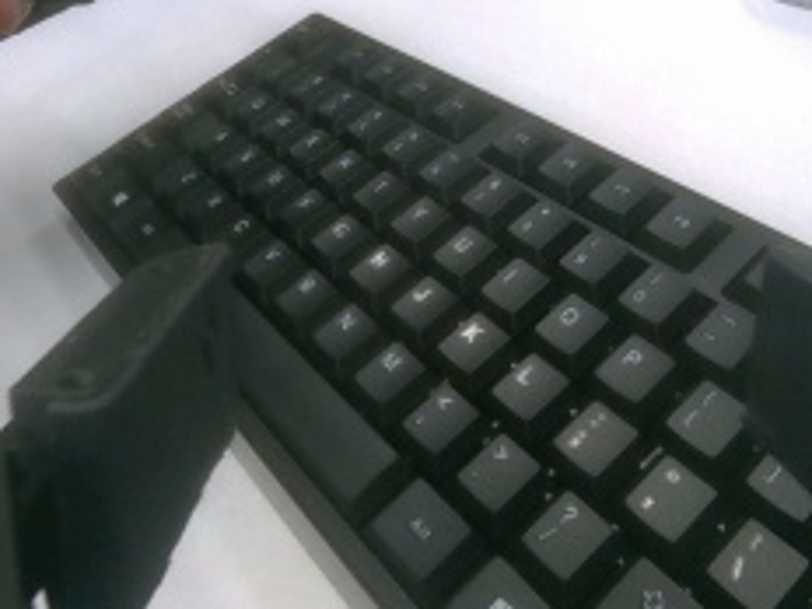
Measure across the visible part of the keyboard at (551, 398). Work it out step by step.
Physical span ≈ 12.6 cm
Edge pixels: (345, 560), (767, 231)
Span in pixels = √((767 − 345)² + (560 − 231)²) = 535 px
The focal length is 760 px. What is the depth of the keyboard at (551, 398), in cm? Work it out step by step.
Depth = focal length × physical span / span in pixels = 760 × 12.6 / 535 = 17.9 cm
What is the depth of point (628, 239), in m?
0.20
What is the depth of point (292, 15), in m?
0.36
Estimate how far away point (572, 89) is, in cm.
27.8
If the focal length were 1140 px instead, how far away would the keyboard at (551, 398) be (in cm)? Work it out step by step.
Depth = focal length × physical span / span in pixels = 1140 × 12.6 / 535 = 26.8 cm
